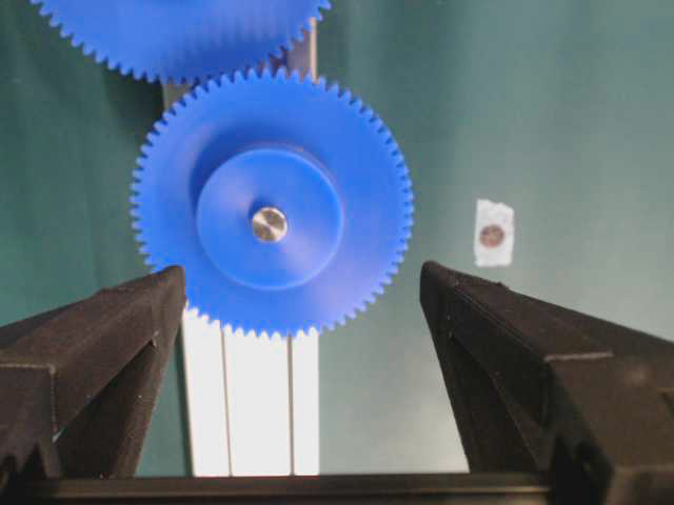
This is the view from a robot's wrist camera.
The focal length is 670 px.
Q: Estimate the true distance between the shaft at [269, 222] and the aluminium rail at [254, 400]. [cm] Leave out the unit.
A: 12.5
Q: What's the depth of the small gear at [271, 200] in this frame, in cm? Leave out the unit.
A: 22.8
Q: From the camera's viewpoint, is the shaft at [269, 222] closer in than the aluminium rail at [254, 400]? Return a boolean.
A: True
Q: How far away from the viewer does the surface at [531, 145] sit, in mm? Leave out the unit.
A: 304
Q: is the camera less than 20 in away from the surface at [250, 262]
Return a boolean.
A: True
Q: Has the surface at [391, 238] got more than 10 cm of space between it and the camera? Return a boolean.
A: True
